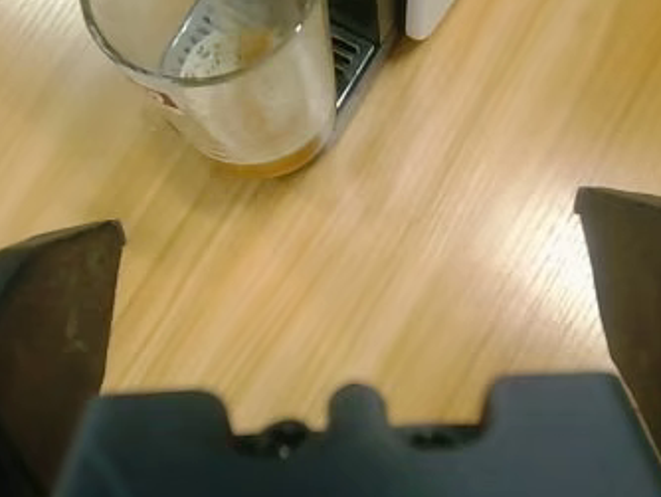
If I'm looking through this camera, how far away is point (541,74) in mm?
Depth: 273 millimetres.
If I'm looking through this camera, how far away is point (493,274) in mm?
Depth: 253 millimetres.
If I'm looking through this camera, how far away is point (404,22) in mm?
Depth: 269 millimetres.
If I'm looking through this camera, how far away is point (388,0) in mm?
Depth: 240 millimetres.
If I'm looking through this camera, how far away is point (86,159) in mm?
Depth: 283 millimetres.
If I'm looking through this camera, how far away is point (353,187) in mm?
Depth: 268 millimetres.
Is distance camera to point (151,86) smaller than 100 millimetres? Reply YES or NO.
NO
